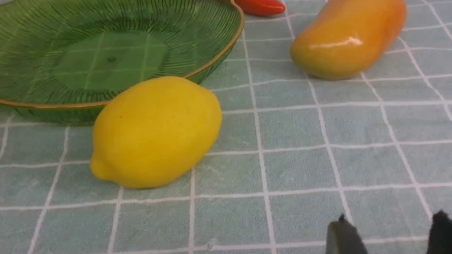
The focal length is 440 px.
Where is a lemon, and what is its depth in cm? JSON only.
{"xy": [156, 132], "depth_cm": 25.3}
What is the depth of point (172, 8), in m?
0.466
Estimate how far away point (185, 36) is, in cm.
44.0
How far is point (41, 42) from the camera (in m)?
0.443
